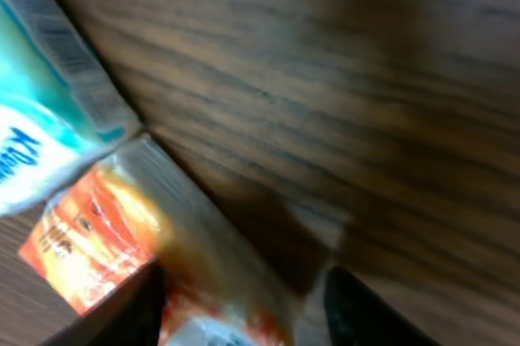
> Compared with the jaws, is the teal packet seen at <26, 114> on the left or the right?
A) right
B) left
B)
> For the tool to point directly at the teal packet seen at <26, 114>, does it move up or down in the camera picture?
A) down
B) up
B)
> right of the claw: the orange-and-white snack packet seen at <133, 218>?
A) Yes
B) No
B)
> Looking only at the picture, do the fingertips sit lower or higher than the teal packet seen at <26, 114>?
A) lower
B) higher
A)
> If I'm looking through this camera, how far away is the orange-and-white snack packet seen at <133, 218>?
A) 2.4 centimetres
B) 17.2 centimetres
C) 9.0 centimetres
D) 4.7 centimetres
C)
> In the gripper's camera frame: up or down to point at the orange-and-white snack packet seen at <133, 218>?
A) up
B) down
A)
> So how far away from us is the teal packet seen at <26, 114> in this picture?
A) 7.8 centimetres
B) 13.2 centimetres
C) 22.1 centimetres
A)
